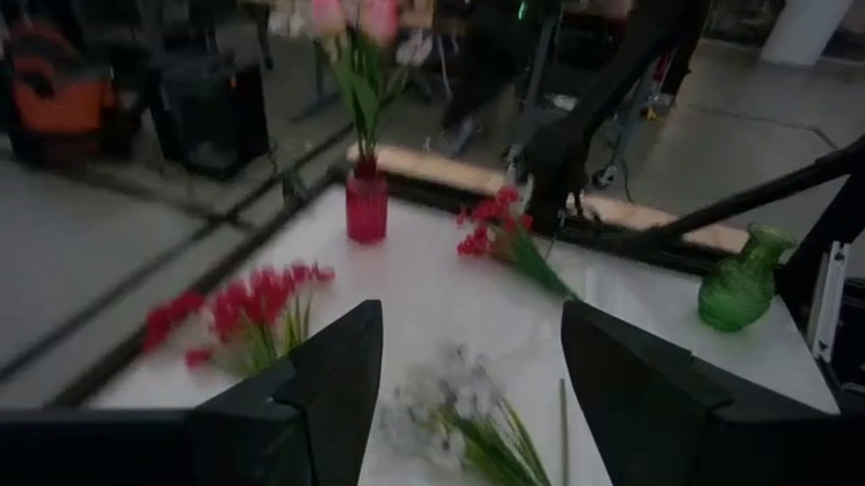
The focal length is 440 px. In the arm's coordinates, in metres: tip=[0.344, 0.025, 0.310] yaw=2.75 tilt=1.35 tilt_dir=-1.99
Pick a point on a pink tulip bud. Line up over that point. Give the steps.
Pink tulip bud: pixel (373, 20)
Going straight down, the gripper lands: below the image
Offset right in the image ≈ -0.073 m
Offset up in the image ≈ 0.377 m
Image right, in the arm's axes = (cos(yaw), sin(yaw)) = (cos(2.75), sin(2.75)) = (-0.924, 0.382)
Image up, in the arm's axes = (-sin(yaw), cos(yaw)) = (-0.382, -0.924)
Move = offset right × image right + offset up × image up = -0.073 × (-0.924, 0.382) + 0.377 × (-0.382, -0.924) = (-0.077, -0.376) m
New position = tip + move = (0.344, 0.025) + (-0.077, -0.376) = (0.267, -0.351) m
Length of the move = √((-0.077)² + (-0.376)²) = 0.384 m
Lined up before the move (within 0.02 m)? 0.384 ≥ 0.02, so no
